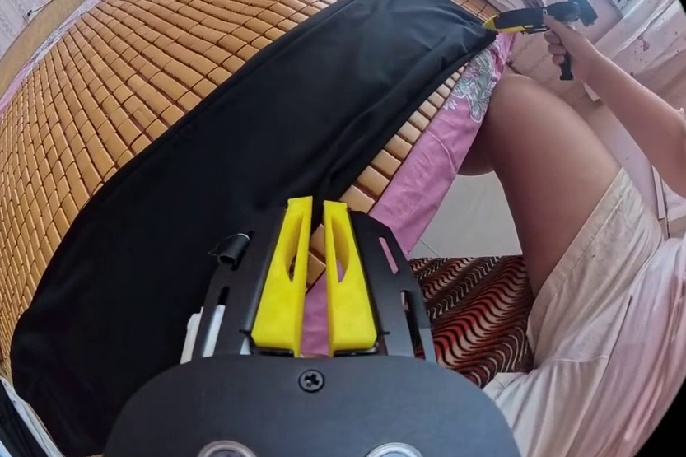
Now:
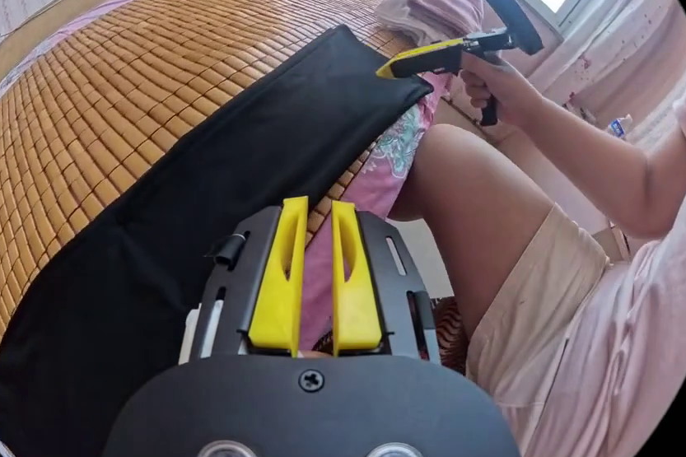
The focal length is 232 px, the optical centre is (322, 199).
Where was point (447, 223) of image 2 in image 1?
[519, 174]
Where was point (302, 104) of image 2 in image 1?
[380, 37]
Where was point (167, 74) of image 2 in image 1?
[231, 10]
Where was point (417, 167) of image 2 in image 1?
[490, 115]
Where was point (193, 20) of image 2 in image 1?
out of view
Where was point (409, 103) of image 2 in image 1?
[483, 50]
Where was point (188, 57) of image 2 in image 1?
out of view
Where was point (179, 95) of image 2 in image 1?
[248, 26]
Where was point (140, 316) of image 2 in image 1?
[210, 243]
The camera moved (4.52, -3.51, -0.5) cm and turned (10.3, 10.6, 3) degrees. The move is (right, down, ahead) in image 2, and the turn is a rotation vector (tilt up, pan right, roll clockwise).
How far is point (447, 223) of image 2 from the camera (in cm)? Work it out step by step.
Match in image 1: (519, 174)
Lens distortion: too large to triangulate
Estimated depth ≈ 33.6 cm
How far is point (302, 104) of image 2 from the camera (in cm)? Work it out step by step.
Match in image 1: (380, 37)
Lens distortion: too large to triangulate
Estimated depth ≈ 32.3 cm
